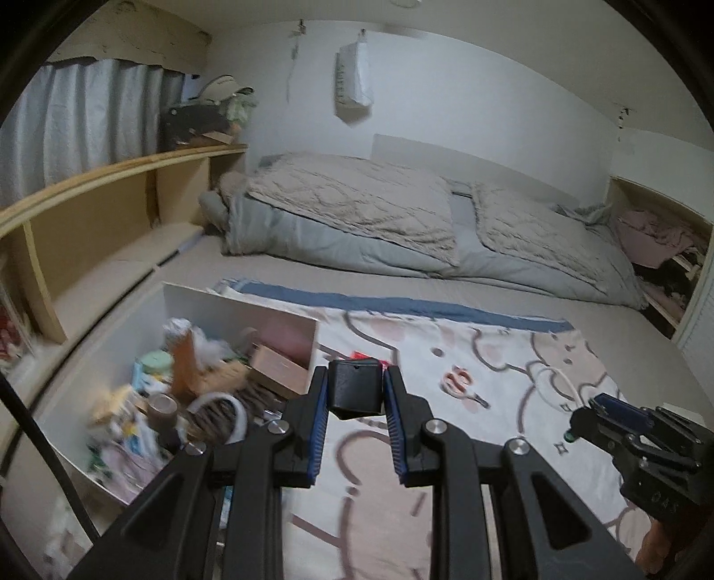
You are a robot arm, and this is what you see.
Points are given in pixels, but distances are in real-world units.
distance the spot at <457, 106> to the spot at <519, 257>	698 millimetres
the spot at <228, 160> ↔ the spot at <409, 369> distance	1136 millimetres
farther of the spot at <399, 177> and the spot at <446, 311>	the spot at <399, 177>
the spot at <409, 369> distance to camera	454 millimetres
the spot at <519, 257> observed depth	821 millimetres
farther target (the spot at <228, 160>, the spot at <398, 430>)	the spot at <228, 160>
range to the spot at <457, 106>	878 millimetres
distance the spot at <399, 177> to the spot at <398, 430>	990 millimetres
